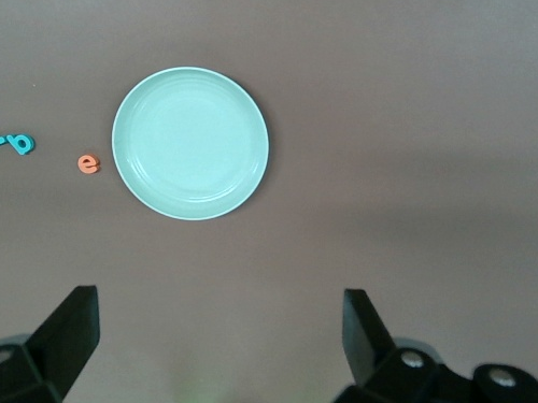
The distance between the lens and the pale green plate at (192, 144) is 54 centimetres.
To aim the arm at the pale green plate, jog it 6 centimetres left and 2 centimetres up.
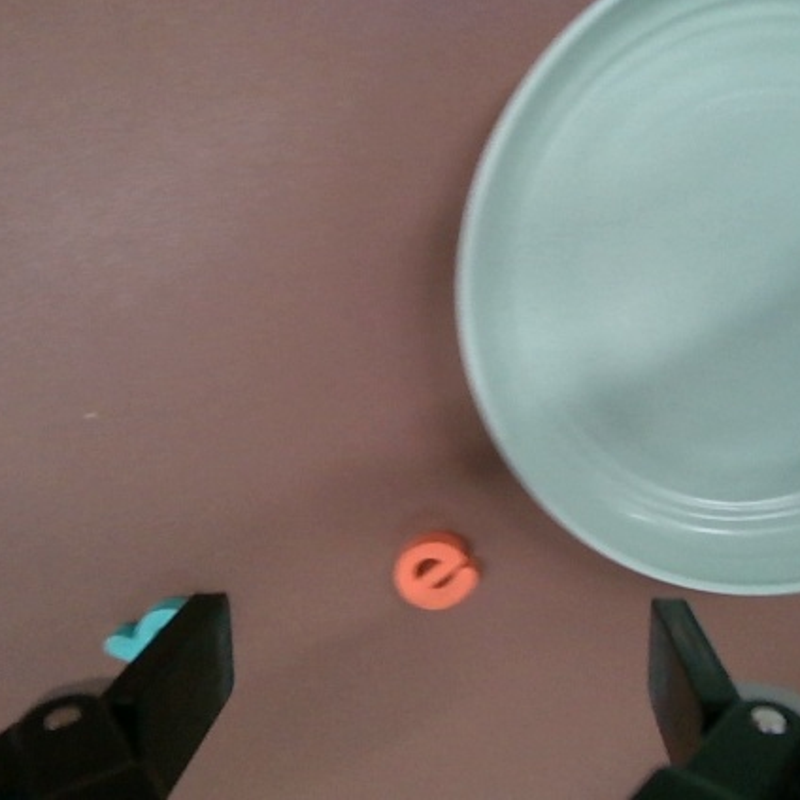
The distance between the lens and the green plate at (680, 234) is 23 centimetres.
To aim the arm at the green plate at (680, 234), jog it 7 centimetres right and 9 centimetres up.
